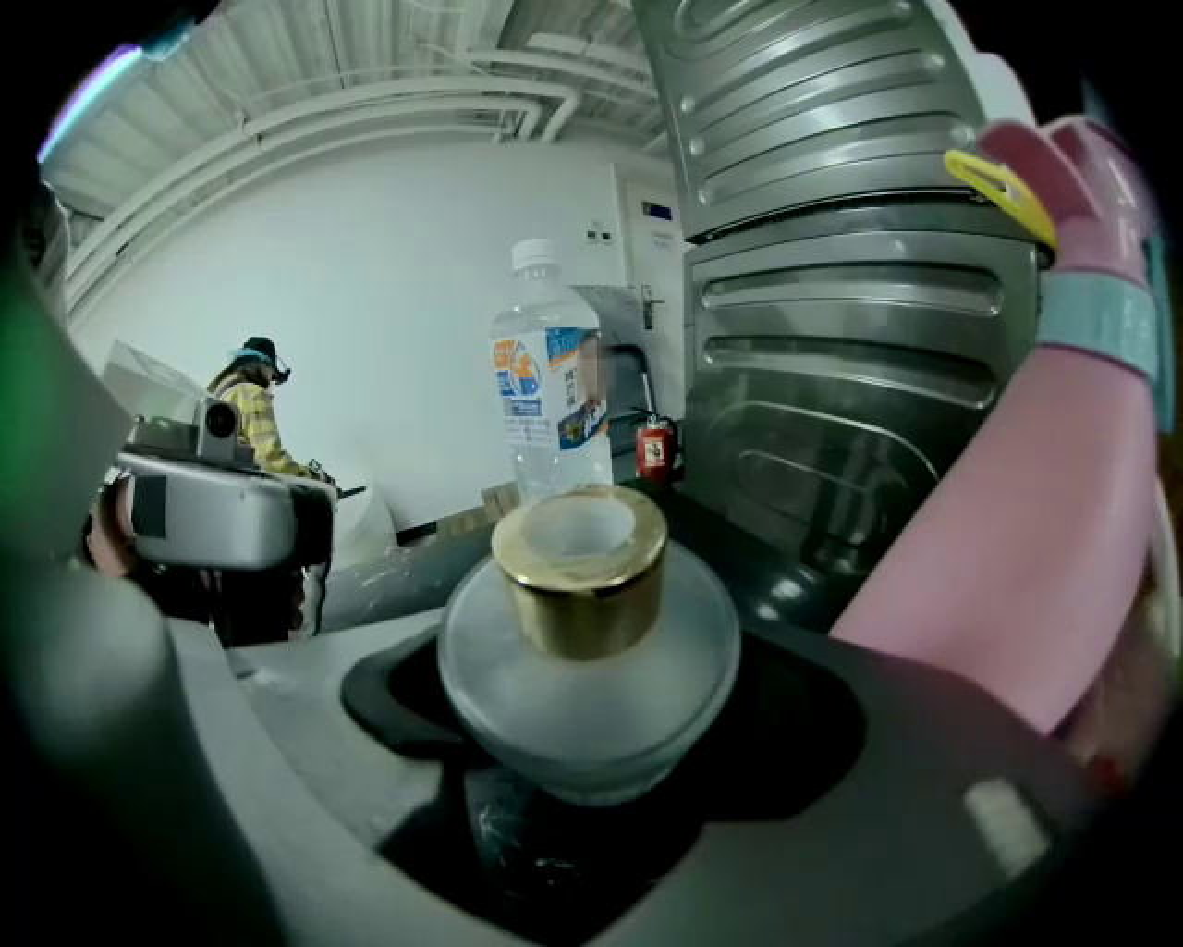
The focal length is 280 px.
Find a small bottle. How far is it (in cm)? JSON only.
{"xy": [551, 396], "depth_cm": 16.2}
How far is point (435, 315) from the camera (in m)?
1.36
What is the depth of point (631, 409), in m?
1.88
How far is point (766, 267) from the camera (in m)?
0.31
